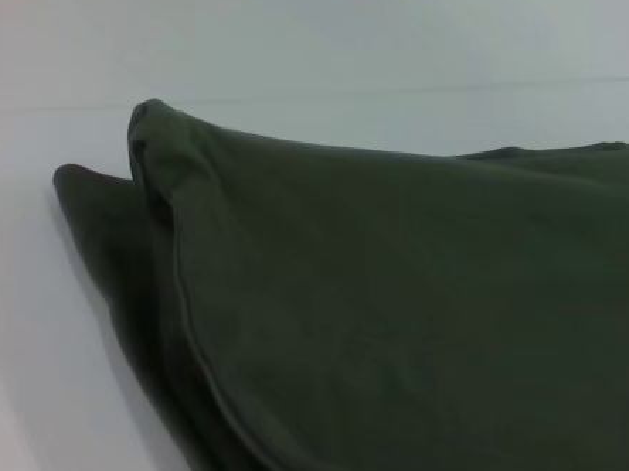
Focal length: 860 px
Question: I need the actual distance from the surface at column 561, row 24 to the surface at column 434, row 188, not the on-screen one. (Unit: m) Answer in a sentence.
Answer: Going straight from the surface at column 561, row 24 to the surface at column 434, row 188 covers 0.258 meters.

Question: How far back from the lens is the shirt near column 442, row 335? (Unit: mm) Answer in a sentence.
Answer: The z-distance from the camera to the shirt near column 442, row 335 is 303 millimeters.

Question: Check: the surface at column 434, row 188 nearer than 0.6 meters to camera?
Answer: Yes

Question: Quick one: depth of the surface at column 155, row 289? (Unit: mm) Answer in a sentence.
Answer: The surface at column 155, row 289 sits 285 millimeters from the camera.

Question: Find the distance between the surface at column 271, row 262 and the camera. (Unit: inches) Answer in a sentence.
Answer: The surface at column 271, row 262 has a depth from the camera of 12.0 inches.

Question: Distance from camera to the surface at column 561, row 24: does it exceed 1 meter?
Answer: No

